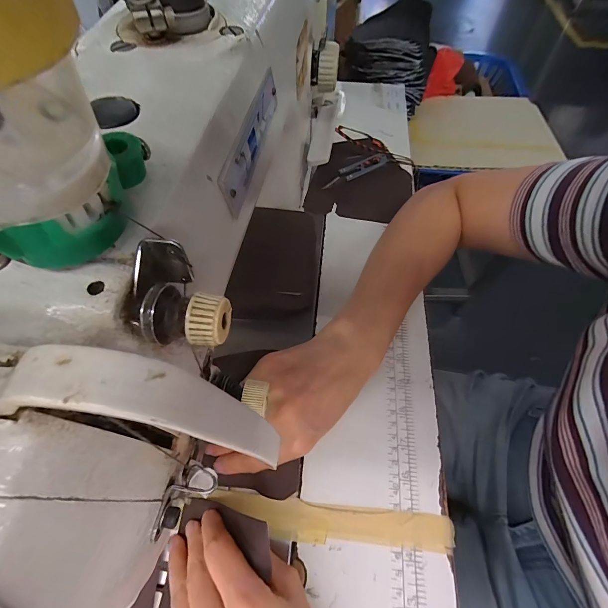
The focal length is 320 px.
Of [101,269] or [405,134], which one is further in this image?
[405,134]

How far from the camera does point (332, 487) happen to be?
0.826ft

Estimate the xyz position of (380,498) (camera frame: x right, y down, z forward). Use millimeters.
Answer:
(58, 149, 247)

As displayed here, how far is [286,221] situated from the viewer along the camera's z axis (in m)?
0.350

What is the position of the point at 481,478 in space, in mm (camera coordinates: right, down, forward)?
(225, 220, 409)

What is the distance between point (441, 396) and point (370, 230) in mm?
257

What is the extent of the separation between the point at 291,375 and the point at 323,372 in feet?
0.078

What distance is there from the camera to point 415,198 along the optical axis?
35.0 cm

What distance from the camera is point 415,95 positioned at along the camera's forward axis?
0.593 metres

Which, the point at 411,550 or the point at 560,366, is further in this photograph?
the point at 560,366

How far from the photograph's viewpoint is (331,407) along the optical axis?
22.4 cm

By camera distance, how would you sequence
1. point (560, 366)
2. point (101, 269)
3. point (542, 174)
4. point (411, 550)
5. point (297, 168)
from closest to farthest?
point (101, 269), point (411, 550), point (542, 174), point (297, 168), point (560, 366)

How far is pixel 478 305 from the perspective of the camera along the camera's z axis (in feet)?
3.560

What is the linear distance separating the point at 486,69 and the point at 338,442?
0.965 metres

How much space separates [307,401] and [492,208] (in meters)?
0.259

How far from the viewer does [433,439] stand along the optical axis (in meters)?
0.269

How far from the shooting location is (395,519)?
0.240m

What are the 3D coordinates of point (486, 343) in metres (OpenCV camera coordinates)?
(0.636, 0.138, 1.128)

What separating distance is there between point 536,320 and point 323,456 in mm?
1088

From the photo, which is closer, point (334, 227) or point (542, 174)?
point (542, 174)

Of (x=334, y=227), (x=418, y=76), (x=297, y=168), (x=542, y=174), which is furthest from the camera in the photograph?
(x=418, y=76)

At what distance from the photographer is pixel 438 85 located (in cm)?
67.2

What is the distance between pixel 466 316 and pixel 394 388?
94.8cm
